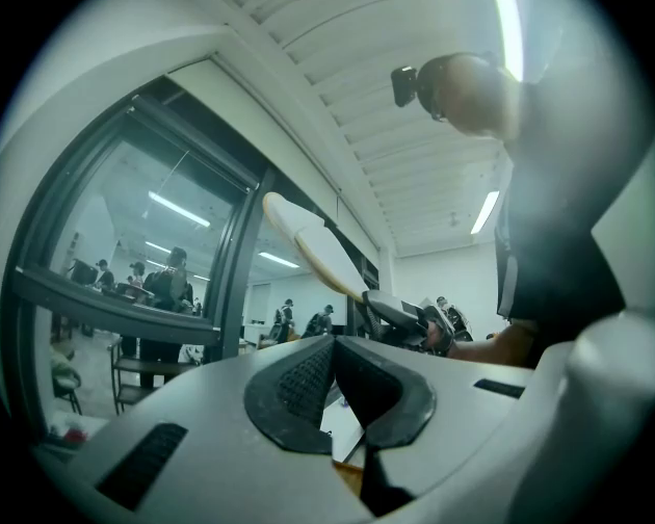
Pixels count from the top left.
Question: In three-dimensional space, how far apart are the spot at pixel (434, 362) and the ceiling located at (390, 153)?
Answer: 208 cm

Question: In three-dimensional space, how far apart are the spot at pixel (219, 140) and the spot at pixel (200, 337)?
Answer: 98 cm

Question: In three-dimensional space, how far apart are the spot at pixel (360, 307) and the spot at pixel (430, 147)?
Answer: 213 cm

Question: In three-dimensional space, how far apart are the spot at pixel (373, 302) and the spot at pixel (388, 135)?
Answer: 191 cm

